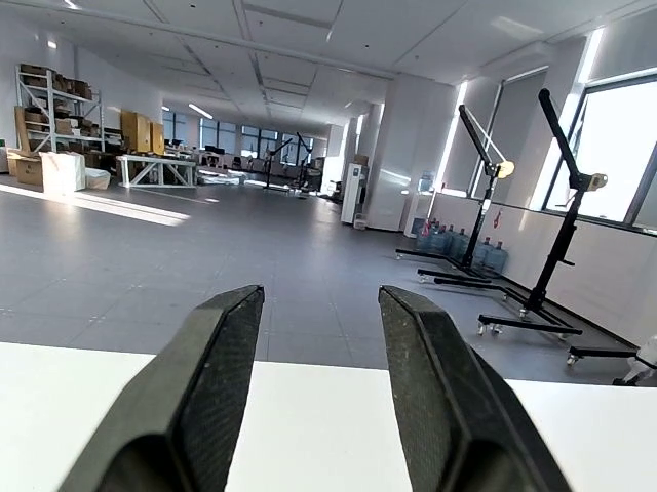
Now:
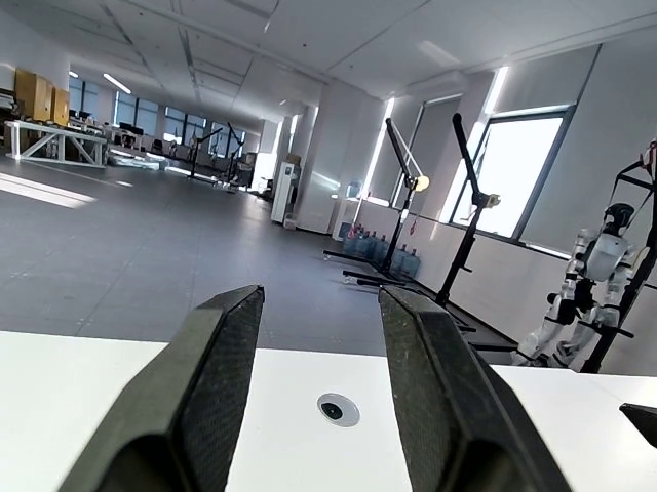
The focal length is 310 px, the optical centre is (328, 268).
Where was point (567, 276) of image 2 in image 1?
out of view
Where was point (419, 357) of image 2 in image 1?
on the gripper
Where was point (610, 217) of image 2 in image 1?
out of view
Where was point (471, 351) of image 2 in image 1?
on the gripper
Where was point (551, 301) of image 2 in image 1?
out of view
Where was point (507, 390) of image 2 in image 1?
on the gripper
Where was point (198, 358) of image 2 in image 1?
on the gripper
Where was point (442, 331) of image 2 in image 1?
on the gripper
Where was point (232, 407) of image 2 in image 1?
on the gripper
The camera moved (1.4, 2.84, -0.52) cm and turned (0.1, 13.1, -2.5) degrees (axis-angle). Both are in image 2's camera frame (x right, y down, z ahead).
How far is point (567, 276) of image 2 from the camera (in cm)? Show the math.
In image 1: out of view, so can't triangulate
Depth ≈ 192.2 cm
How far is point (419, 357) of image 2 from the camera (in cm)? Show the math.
In image 1: it moves with the camera, so can't triangulate
Depth ≈ 6.5 cm
